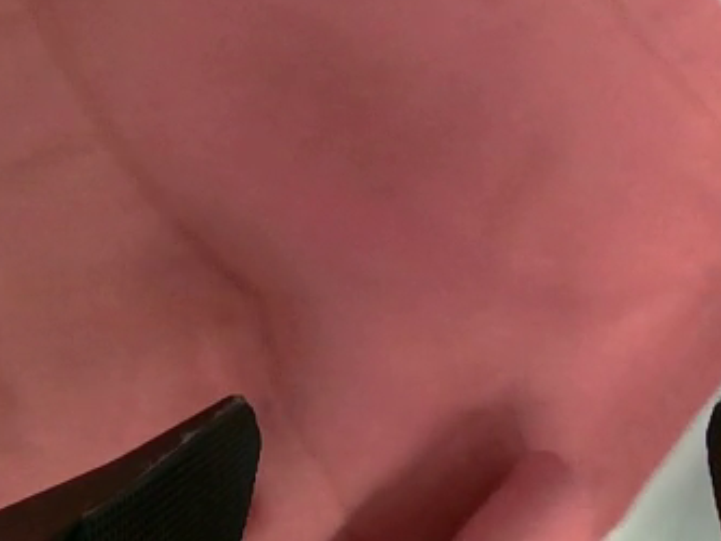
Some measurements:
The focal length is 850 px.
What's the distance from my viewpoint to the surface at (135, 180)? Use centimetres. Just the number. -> 15.9
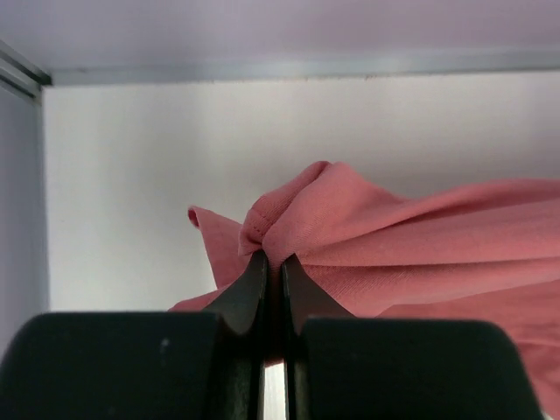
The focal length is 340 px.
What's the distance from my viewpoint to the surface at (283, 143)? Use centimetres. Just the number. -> 39.7
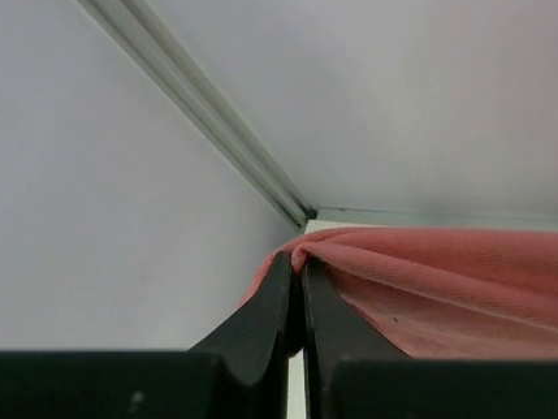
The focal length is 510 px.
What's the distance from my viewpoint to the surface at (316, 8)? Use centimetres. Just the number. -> 37.7
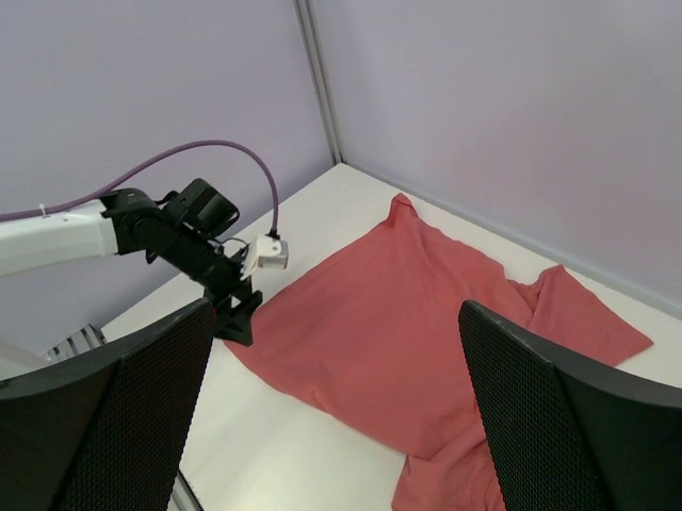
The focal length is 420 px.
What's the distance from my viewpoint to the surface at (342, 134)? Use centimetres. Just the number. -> 106.8
